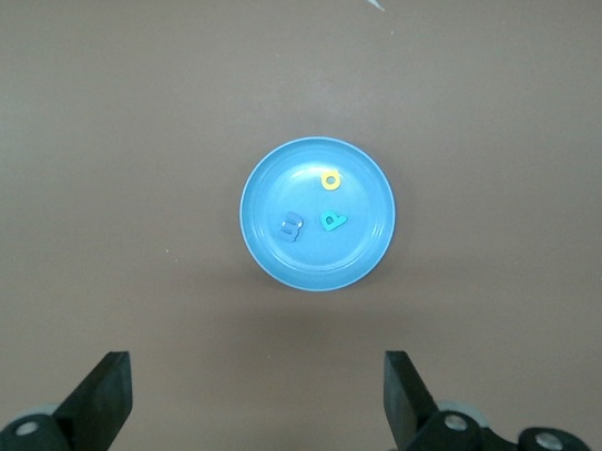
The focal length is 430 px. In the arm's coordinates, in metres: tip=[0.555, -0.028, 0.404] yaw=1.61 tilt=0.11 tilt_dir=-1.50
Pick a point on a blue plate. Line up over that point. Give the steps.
Blue plate: pixel (318, 213)
Going straight down, the gripper lands at: (312, 217)
Gap right in the picture: about 0.008 m
Gap up in the picture: about 0.006 m
Picture right, in the arm's axes = (cos(yaw), sin(yaw)) = (cos(1.61), sin(1.61)) = (-0.039, 0.999)
Picture up, in the arm's axes = (-sin(yaw), cos(yaw)) = (-0.999, -0.039)
Move = gap right * picture right + gap up * picture up = 0.008 * (-0.039, 0.999) + 0.006 * (-0.999, -0.039) = (-0.006, 0.008) m
Target = tip + move = (0.555, -0.028) + (-0.006, 0.008) = (0.549, -0.020) m
Length of the move = sqrt((-0.006)^2 + 0.008^2) = 0.010 m
Already lined up (within 0.02 m)? 0.010 < 0.02, so yes
